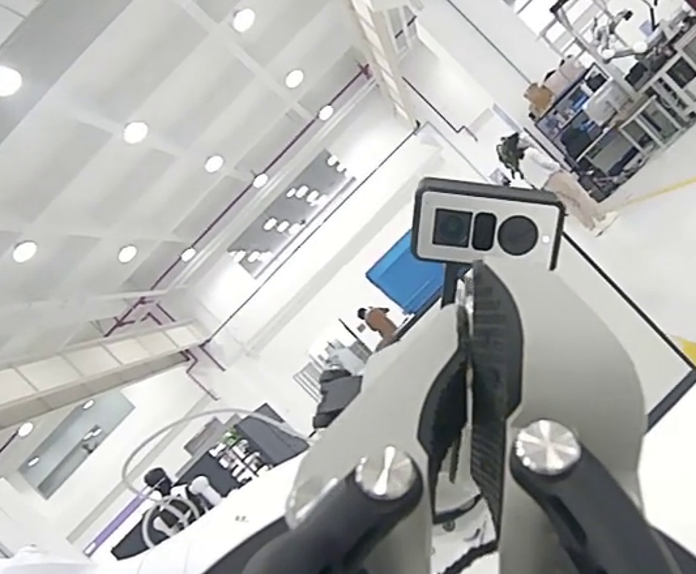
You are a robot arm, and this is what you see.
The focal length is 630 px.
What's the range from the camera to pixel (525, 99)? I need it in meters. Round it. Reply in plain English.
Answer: Pixel (525, 99) has a depth from the camera of 5.8 m.
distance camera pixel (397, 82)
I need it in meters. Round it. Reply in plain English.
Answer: The camera sees pixel (397, 82) at a depth of 6.7 m.
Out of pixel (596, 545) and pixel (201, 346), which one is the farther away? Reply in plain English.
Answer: Of the two, pixel (596, 545) and pixel (201, 346), the farther is pixel (201, 346).
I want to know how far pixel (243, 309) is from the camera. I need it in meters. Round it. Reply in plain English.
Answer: Pixel (243, 309) sits 7.4 m from the camera.
